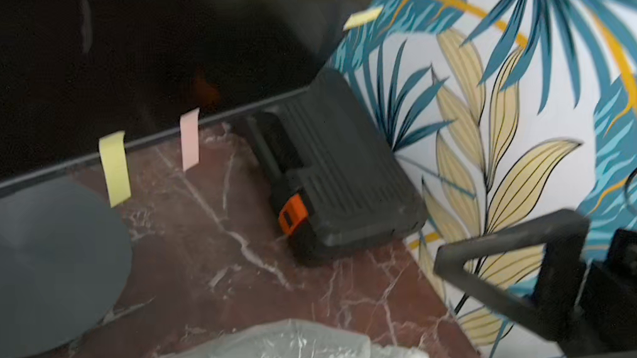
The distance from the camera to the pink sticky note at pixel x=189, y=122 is 394 mm.
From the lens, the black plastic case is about 652 mm away.
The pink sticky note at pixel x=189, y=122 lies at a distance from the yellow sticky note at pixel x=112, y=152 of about 72 mm.
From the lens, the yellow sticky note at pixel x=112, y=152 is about 341 mm away.
